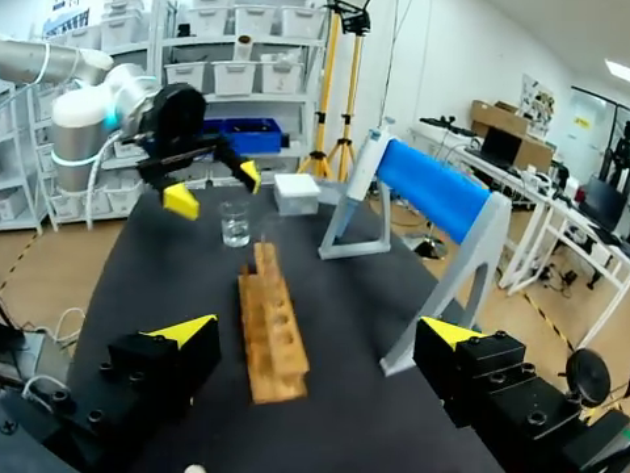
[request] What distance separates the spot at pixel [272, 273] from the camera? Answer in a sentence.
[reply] The spot at pixel [272, 273] appears at a camera distance of 40 cm.
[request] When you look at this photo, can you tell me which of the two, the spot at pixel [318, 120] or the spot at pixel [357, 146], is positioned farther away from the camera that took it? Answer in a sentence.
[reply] Of the two, the spot at pixel [318, 120] and the spot at pixel [357, 146], the farther is the spot at pixel [357, 146].
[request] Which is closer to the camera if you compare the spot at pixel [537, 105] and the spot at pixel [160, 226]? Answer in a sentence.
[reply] Looking at the spot at pixel [537, 105] and the spot at pixel [160, 226], what sits nearer the lens is the spot at pixel [160, 226].
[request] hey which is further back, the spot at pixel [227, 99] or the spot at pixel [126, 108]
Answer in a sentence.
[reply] Of the spot at pixel [227, 99] and the spot at pixel [126, 108], the camera is farther from the spot at pixel [227, 99].
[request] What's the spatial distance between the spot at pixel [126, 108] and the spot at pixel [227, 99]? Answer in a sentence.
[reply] The spot at pixel [126, 108] and the spot at pixel [227, 99] sit about 154 cm from each other.
